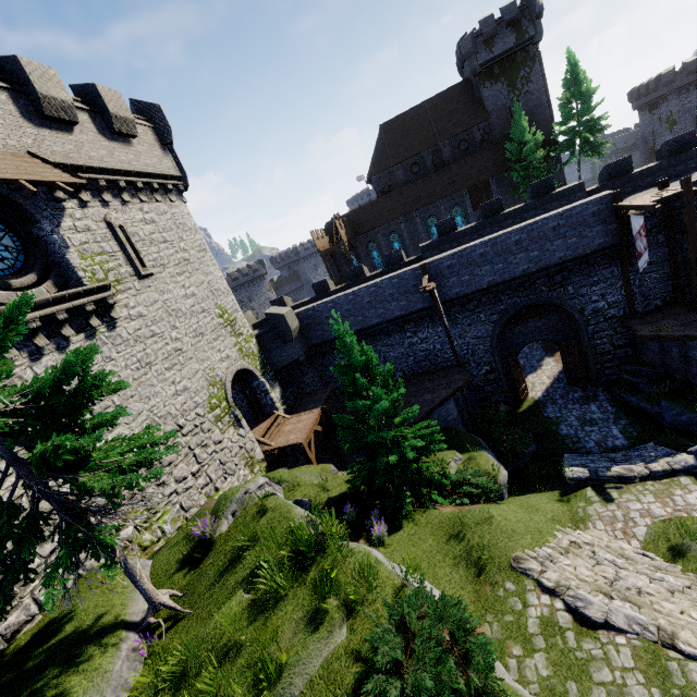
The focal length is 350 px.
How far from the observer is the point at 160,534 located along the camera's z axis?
11.2 m

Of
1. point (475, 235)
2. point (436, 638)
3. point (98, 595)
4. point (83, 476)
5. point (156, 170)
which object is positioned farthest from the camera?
point (475, 235)

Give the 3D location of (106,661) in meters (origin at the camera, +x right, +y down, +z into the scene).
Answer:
(-4.81, 6.21, 6.91)

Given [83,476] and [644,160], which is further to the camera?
[644,160]

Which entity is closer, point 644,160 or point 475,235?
point 475,235

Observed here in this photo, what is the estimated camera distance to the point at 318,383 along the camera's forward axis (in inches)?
994

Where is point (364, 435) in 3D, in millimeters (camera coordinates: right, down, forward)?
(591, 3239, 13039)

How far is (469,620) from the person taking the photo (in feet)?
18.3

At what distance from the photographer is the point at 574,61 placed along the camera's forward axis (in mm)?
32844

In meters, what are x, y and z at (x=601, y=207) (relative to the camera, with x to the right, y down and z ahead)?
(12.90, -7.18, 17.75)

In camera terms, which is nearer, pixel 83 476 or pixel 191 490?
pixel 83 476

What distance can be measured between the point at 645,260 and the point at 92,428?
2146cm

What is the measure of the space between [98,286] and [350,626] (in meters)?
12.8

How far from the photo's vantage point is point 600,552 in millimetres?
9625

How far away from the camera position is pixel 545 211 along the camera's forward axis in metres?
21.5

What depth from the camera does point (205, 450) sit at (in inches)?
578

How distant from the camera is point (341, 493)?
14.6m

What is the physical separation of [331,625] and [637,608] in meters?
6.61

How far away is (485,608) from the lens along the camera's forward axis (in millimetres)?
8445

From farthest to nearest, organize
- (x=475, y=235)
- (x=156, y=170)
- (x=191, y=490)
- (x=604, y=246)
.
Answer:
(x=475, y=235) → (x=604, y=246) → (x=156, y=170) → (x=191, y=490)

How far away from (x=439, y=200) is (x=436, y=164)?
5.43 meters

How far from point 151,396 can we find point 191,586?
7.29 meters

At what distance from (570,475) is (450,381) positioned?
28.2ft
